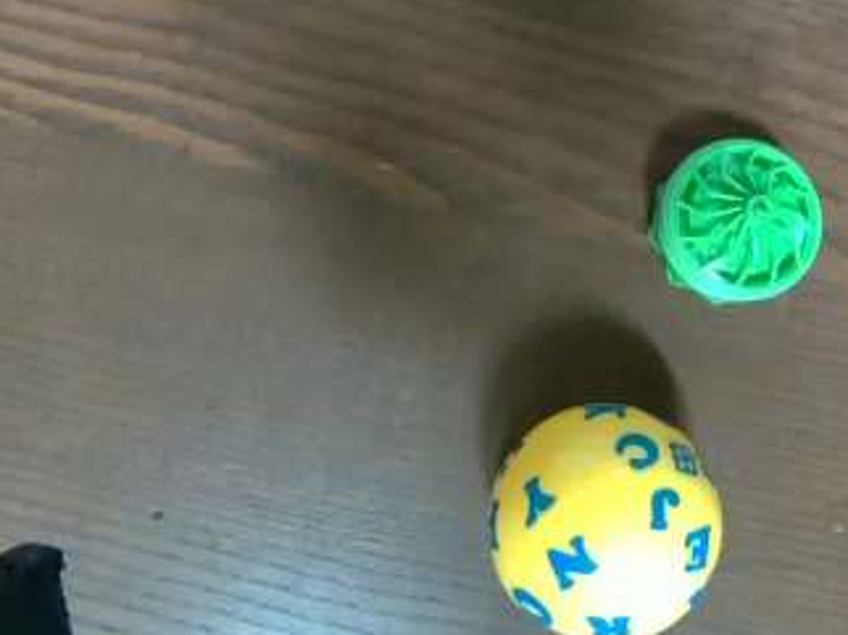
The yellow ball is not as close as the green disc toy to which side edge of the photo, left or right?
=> Right
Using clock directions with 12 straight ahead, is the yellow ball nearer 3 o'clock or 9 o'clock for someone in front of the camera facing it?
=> 9 o'clock
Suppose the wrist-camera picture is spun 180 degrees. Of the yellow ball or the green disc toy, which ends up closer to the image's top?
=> The yellow ball
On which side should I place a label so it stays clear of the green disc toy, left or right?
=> Left
